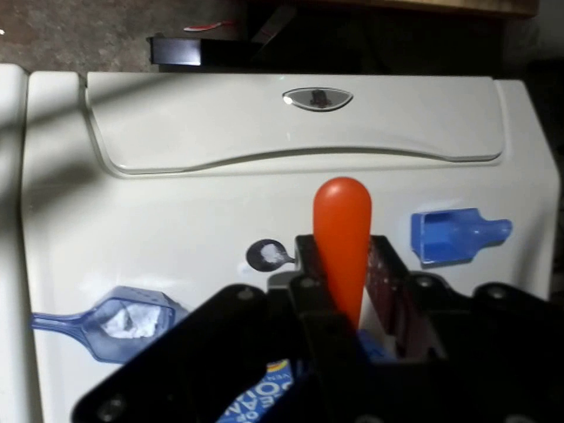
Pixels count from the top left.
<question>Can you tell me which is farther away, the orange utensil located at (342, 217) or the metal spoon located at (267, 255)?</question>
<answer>The metal spoon</answer>
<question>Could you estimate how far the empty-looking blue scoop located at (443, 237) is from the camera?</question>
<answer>Approx. 22.2in</answer>
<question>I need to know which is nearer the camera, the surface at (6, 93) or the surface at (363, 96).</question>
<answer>The surface at (6, 93)</answer>
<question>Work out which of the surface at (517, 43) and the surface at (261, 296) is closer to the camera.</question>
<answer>The surface at (261, 296)</answer>
